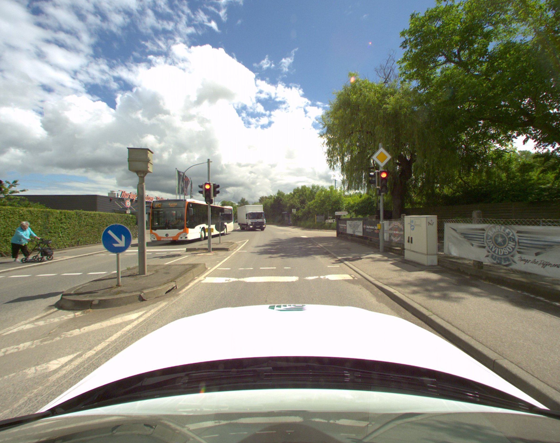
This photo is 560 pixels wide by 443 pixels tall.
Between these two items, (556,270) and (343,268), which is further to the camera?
(343,268)

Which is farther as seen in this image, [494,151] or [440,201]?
[440,201]

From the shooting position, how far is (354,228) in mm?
13291

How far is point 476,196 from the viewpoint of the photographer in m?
16.7

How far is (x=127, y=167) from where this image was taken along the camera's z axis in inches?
201

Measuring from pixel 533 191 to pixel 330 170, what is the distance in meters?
11.9

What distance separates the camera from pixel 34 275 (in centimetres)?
690

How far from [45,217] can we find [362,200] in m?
35.4

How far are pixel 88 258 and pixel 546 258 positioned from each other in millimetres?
13826

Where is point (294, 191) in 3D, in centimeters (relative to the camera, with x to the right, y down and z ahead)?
(340, -655, 5079)

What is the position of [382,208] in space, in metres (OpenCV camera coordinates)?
(9.74, -1.18, 21.30)

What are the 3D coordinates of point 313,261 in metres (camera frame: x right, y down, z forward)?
(1.16, 1.37, 7.88)

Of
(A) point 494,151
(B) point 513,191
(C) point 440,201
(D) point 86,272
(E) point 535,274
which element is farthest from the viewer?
(C) point 440,201

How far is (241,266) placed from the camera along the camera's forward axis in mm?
7323

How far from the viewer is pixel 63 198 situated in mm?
25196

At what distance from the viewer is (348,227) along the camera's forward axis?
14.5m

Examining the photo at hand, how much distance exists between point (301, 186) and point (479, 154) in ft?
119

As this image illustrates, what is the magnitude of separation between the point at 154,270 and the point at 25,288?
8.80 feet

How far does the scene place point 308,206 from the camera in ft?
135

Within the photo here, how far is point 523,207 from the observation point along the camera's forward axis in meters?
12.7

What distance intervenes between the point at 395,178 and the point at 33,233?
845 inches

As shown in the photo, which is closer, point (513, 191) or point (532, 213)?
point (532, 213)

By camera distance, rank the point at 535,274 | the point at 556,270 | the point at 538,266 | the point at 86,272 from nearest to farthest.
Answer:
1. the point at 556,270
2. the point at 538,266
3. the point at 535,274
4. the point at 86,272
